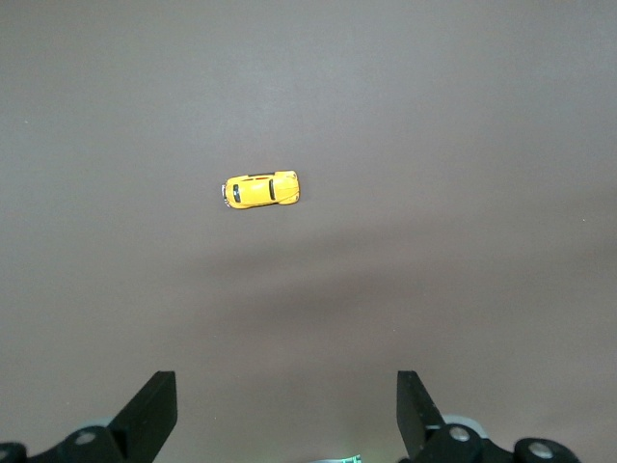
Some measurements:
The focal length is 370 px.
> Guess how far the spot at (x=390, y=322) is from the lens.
0.608 m.
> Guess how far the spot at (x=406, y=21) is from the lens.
0.513 m.
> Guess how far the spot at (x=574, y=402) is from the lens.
0.658 m.
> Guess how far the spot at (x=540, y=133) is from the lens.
0.554 m.
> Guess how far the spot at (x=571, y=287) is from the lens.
0.610 m.
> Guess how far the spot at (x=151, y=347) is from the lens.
0.598 m.
